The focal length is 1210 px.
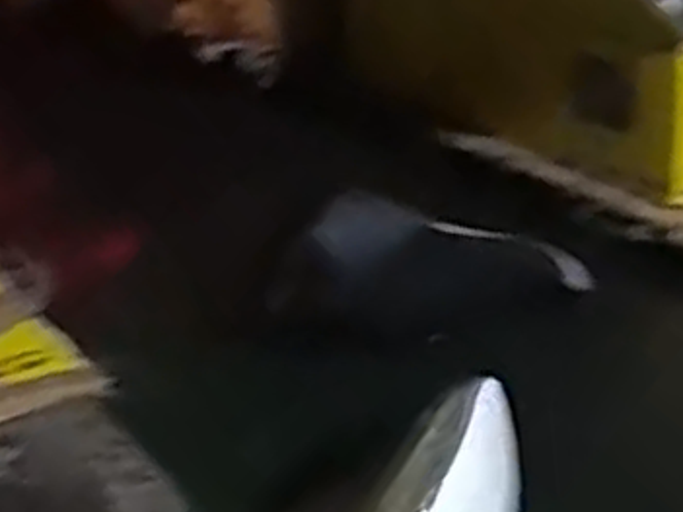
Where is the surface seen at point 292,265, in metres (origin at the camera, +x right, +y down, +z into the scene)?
(-0.032, 0.006, 0.777)

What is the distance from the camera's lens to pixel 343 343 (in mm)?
775

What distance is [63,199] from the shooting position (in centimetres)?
138.3

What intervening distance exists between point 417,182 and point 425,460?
760 millimetres

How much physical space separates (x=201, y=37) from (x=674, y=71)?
1.653ft

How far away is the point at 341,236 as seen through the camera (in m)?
0.774

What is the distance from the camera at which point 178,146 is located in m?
1.409

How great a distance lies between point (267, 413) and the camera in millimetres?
759

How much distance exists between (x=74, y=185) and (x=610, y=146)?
0.649 metres

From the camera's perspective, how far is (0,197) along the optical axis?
1.332 meters

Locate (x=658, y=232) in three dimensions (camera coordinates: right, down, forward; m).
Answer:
(0.237, -0.018, 0.946)

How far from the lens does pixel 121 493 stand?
25.79 inches

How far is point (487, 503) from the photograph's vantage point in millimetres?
581

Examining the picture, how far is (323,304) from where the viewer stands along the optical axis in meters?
0.773

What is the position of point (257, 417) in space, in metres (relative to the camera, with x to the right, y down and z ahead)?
(-0.053, 0.101, 0.756)
